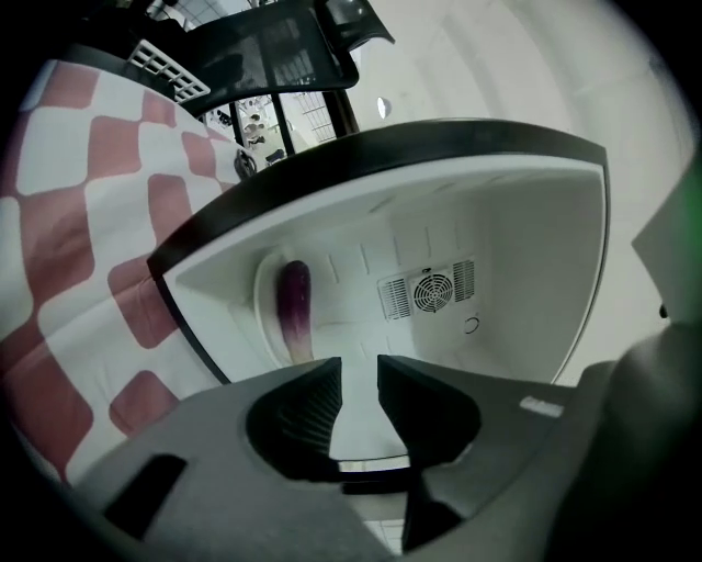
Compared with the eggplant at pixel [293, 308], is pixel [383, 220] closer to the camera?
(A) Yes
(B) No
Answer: B
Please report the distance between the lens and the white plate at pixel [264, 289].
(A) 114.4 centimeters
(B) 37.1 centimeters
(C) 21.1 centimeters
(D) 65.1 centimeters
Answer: C
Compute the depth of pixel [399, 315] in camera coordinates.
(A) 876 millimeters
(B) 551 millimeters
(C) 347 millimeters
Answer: C
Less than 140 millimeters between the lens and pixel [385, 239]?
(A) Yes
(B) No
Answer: B
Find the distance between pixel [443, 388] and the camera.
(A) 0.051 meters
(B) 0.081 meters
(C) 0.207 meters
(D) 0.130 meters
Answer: A
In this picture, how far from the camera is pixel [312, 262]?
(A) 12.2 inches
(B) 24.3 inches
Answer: A
